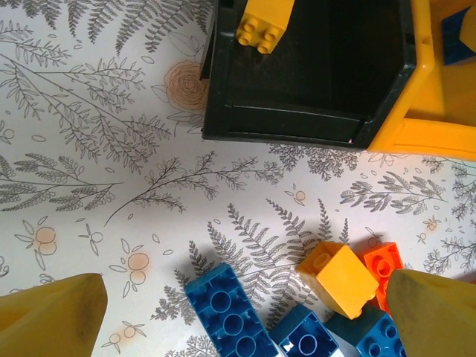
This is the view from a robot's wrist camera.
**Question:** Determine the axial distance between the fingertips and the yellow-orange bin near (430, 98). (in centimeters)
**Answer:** Roughly 21 cm

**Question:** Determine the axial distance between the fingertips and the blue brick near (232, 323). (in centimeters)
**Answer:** Roughly 5 cm

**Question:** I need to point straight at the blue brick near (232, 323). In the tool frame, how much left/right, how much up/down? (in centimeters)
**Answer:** Left by 1 cm and down by 9 cm

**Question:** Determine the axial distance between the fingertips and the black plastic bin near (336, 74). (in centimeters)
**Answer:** Roughly 18 cm

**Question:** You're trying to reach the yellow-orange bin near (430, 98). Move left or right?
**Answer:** Right

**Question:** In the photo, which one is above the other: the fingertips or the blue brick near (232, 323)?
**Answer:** The fingertips

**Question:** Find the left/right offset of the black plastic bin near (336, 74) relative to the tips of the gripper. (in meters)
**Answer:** Right by 0.08 m

